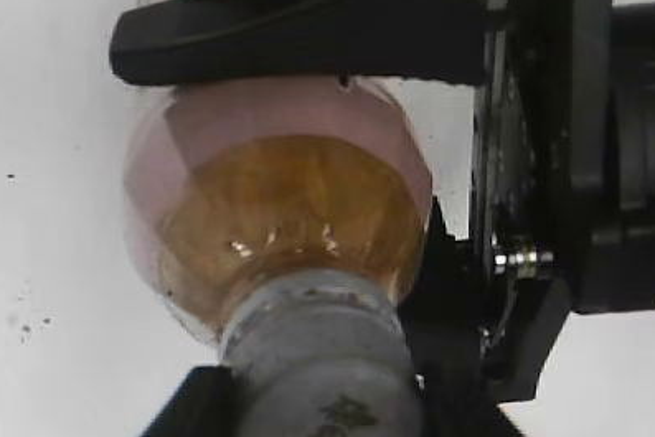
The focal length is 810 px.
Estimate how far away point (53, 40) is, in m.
0.293
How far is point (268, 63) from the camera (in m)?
0.148
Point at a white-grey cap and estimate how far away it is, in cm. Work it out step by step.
Pixel: (314, 350)
Edges: (242, 396), (413, 372)
Apparent size = √((413 - 242)² + (396 - 372)²) = 173 px
Physical size ≈ 2.4 cm
Depth = focal length × physical size / apparent size = 810 × 2.4 / 173 = 11.2 cm
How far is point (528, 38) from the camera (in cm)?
16.0
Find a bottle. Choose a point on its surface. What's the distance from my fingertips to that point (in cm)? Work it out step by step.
Where the fingertips would meet: at (331, 432), depth ≈ 12.1 cm
Bottle: at (278, 193), depth ≈ 13.8 cm
Forward = object depth - fingertip depth = 13.8 - 12.1 = 1.7 cm
Right of the fingertips ≈ -0.9 cm
Down from the fingertips ≈ -3.7 cm
Total distance = √(forward² + right² + down²) = √(1.7² + (-0.9)² + (-3.7)²) = 4.2 cm
